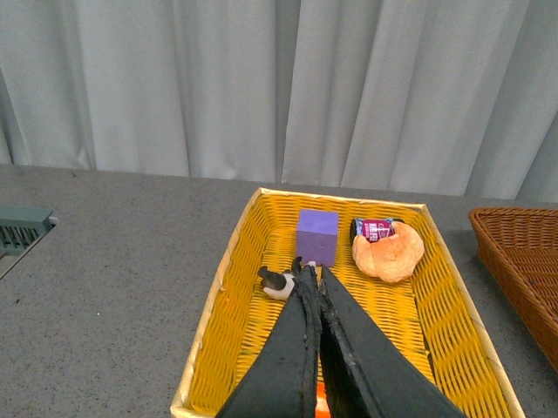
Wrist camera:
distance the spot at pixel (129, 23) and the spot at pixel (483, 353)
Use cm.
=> ~68.3 cm
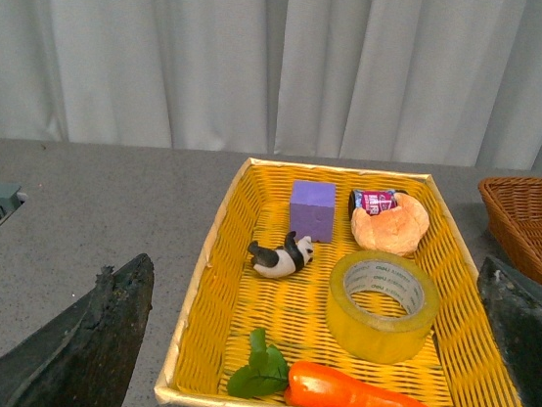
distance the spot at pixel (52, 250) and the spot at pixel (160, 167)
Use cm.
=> ~23.4 cm
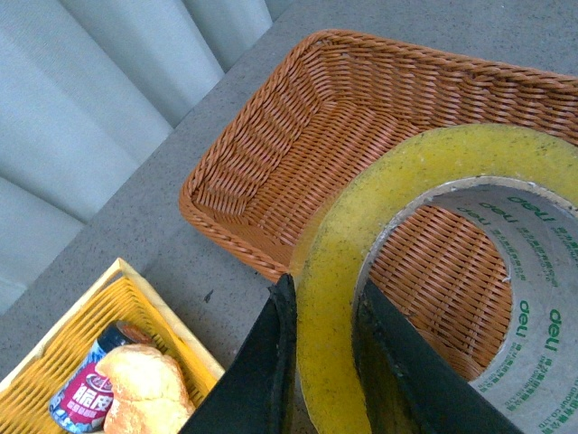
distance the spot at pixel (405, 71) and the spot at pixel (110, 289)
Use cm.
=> ~32.3 cm
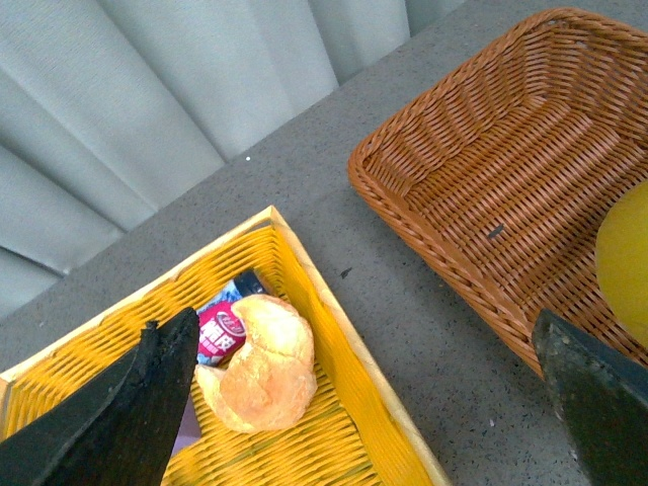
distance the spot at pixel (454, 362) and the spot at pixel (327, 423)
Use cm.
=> ~10.0 cm
